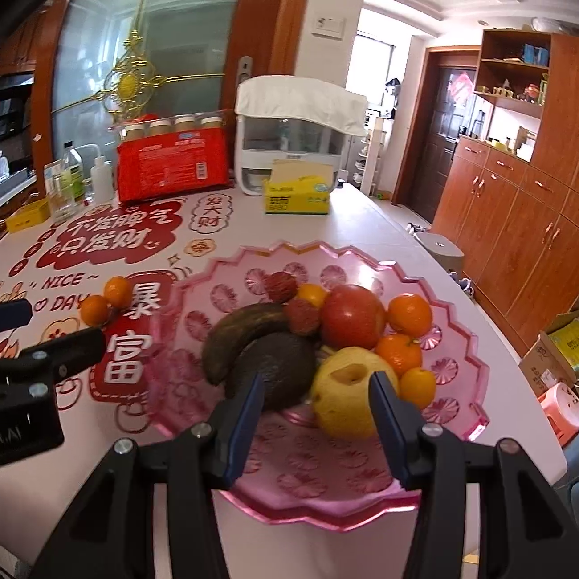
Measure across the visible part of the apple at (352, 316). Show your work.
Actual size ≈ 6.0 cm
Opposite edges: (320, 317), (386, 316)
Size in the image = √((386 − 320)² + (317 − 316)²) = 66 px
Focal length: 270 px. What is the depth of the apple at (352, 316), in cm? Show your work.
Distance = focal length × actual size ÷ size in the image = 270 × 6.0 ÷ 66 = 24.5 cm
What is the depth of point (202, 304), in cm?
23.2
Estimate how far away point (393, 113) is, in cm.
251.8
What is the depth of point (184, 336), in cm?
20.1
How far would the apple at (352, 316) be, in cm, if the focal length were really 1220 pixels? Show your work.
Distance = focal length × actual size ÷ size in the image = 1220 × 6.0 ÷ 66 = 110.9 cm
